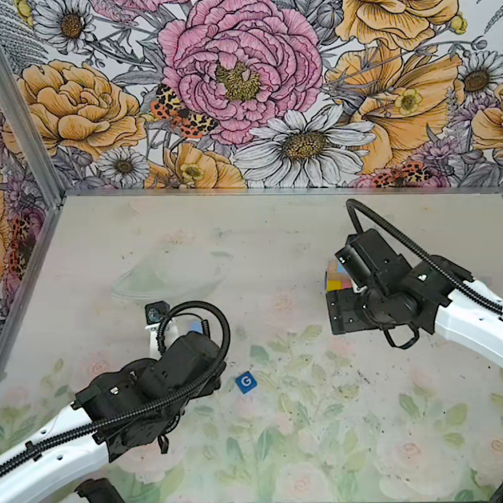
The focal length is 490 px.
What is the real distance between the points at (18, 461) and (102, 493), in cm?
24.8
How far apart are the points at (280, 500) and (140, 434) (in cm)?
37.6
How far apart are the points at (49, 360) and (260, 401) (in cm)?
41.5
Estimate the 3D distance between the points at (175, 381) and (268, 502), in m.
0.356
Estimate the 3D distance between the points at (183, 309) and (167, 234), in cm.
50.5
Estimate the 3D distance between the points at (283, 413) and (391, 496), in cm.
22.0
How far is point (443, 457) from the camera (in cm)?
83.4
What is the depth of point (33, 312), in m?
1.025
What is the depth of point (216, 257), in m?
1.116
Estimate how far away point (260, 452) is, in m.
0.836
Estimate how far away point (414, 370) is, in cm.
93.6
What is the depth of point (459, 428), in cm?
86.7
